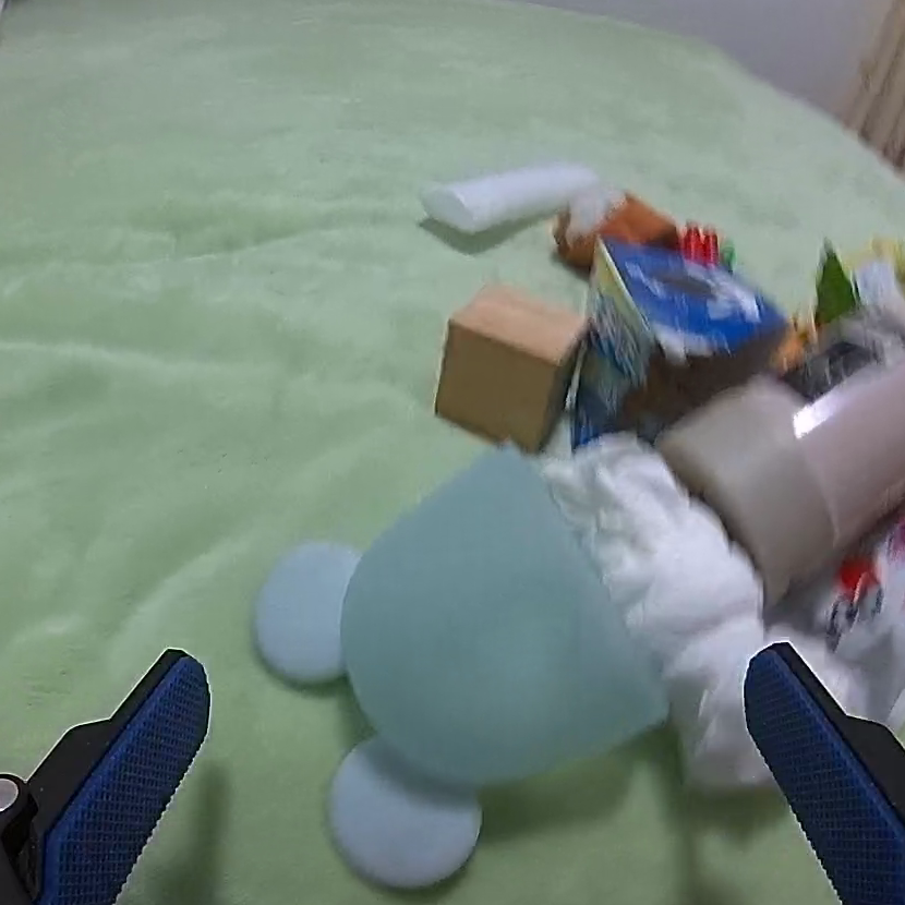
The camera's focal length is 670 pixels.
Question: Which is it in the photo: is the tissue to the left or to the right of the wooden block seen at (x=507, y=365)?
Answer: right

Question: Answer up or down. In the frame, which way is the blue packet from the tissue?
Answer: up

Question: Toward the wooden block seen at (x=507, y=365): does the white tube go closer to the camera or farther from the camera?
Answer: closer

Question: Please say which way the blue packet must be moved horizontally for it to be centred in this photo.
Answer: left

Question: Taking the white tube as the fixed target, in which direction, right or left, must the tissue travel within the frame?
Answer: left

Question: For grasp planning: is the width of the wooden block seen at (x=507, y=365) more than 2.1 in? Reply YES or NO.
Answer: NO

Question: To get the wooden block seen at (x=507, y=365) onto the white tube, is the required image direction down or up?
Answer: up

